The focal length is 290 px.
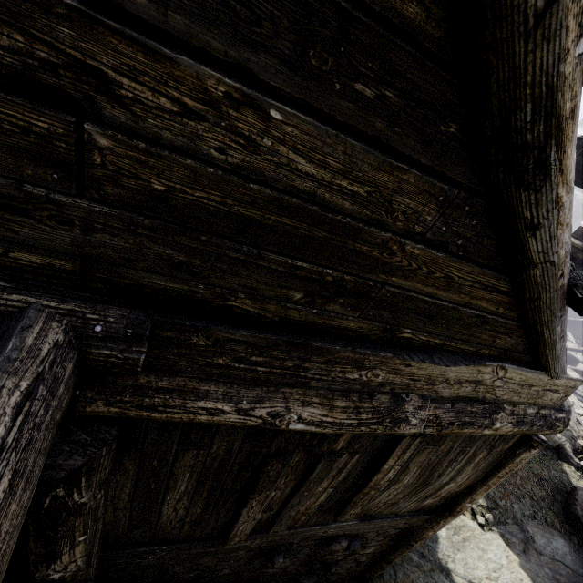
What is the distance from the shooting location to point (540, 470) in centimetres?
1027

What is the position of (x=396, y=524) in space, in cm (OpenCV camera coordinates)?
(152, 337, 422)

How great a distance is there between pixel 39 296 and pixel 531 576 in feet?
38.4

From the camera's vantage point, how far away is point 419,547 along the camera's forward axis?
22.0 feet

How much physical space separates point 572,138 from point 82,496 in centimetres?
312

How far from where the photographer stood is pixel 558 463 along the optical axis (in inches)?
432

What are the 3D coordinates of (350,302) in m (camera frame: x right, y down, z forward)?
(0.35, 0.07, 1.75)

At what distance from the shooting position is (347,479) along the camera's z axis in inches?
118

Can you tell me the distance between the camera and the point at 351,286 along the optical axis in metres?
1.65

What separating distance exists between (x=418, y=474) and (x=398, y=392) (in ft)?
5.59

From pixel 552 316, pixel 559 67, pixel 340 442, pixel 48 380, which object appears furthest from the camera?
pixel 340 442

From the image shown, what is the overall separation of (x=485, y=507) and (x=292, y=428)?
9895 mm

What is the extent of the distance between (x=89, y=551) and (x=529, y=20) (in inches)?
154

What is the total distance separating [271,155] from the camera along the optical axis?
1.11m

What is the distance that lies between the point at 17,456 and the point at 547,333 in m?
3.08

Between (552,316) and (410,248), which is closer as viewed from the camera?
(410,248)

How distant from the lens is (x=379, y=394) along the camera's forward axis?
223 centimetres

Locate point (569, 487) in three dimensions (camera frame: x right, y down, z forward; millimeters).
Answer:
(9711, 6850, 10172)

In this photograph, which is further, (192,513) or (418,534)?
(418,534)

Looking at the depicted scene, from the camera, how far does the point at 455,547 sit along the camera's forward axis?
23.4 feet

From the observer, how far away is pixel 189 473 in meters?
2.41

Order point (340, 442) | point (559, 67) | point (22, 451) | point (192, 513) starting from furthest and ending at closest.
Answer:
point (192, 513), point (340, 442), point (22, 451), point (559, 67)

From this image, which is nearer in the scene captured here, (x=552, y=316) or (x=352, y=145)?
(x=352, y=145)
